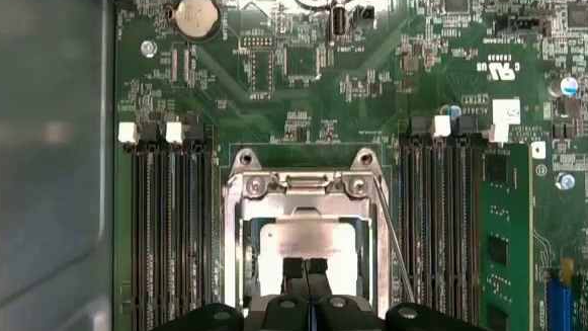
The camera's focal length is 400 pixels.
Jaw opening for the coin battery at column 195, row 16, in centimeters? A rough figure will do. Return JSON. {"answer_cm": 2}
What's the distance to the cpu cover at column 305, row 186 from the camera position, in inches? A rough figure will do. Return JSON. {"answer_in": 7}
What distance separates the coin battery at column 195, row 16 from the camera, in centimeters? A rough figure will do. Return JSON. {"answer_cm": 18}
